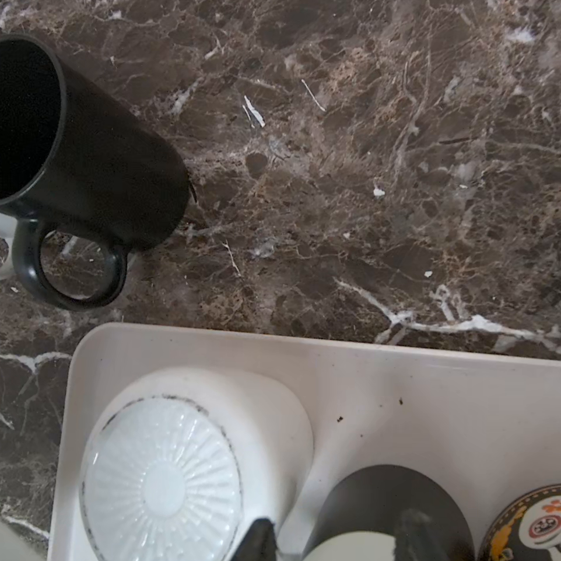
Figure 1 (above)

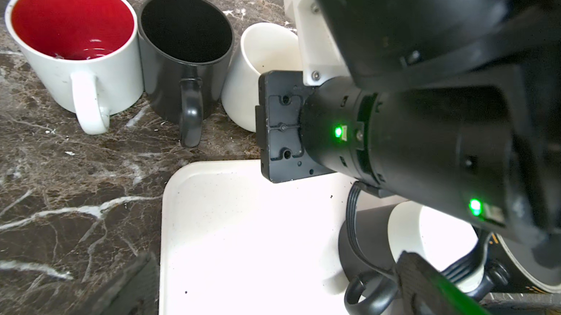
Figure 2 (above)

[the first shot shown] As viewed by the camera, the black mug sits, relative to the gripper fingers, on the left.
